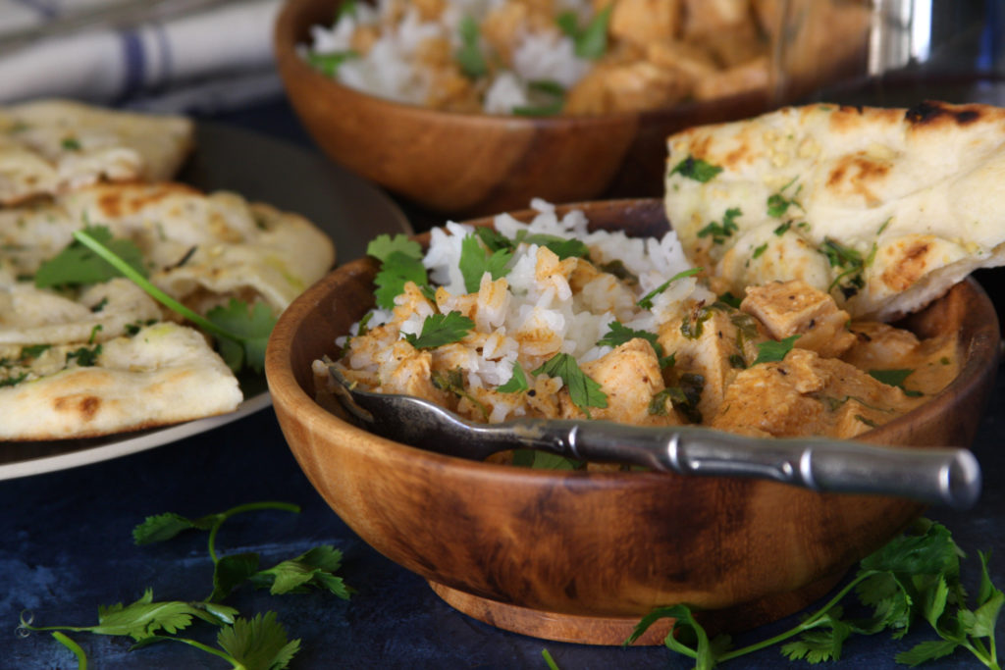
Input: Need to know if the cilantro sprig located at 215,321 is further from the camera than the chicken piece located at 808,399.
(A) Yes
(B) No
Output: A
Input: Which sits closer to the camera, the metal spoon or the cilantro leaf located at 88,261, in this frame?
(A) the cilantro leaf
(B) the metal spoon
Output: B
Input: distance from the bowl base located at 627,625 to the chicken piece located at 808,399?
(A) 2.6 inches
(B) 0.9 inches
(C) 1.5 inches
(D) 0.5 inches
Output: A
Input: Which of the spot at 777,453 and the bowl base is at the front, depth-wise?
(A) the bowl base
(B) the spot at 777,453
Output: B
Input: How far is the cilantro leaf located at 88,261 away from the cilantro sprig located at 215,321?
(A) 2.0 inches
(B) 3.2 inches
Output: A
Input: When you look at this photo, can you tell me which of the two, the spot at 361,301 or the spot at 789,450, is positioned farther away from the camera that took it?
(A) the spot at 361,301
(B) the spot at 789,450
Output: A
